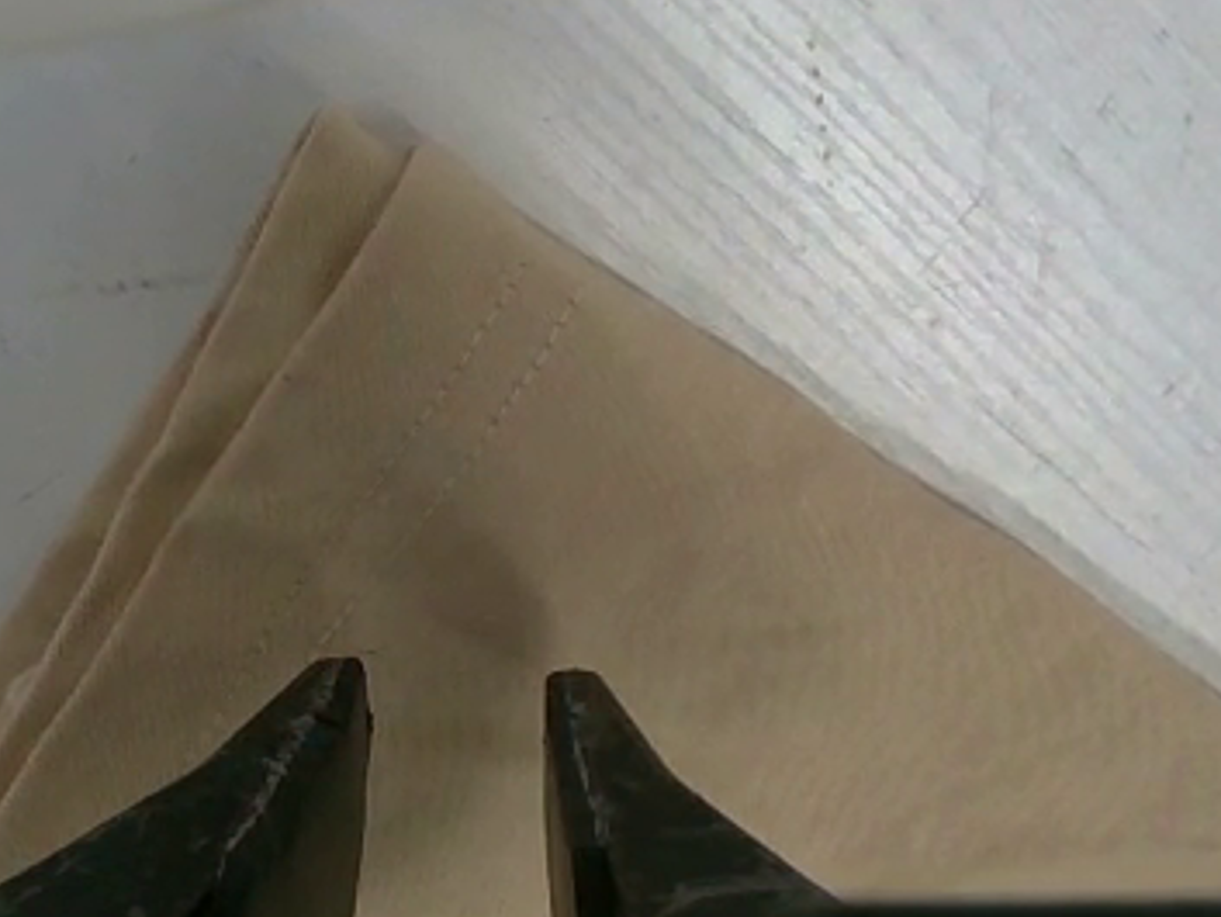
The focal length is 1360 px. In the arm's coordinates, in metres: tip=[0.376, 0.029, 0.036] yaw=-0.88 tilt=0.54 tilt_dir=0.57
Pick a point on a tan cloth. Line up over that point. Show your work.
Tan cloth: pixel (437, 455)
Going straight down, the gripper lands at: (446, 639)
Gap right in the image: about -0.001 m
Gap up in the image: about 0.023 m
Image right, in the arm's axes = (cos(yaw), sin(yaw)) = (cos(-0.88), sin(-0.88)) = (0.637, -0.771)
Image up, in the arm's axes = (-sin(yaw), cos(yaw)) = (0.771, 0.637)
Move = gap right * image right + gap up * image up = -0.001 * (0.637, -0.771) + 0.023 * (0.771, 0.637) = (0.017, 0.015) m
Goal = tip + move = (0.376, 0.029) + (0.017, 0.015) = (0.393, 0.044) m
Length of the move = sqrt(0.017^2 + 0.015^2) = 0.023 m
Lined up before the move (within 0.02 m)? 0.023 >= 0.02, so no
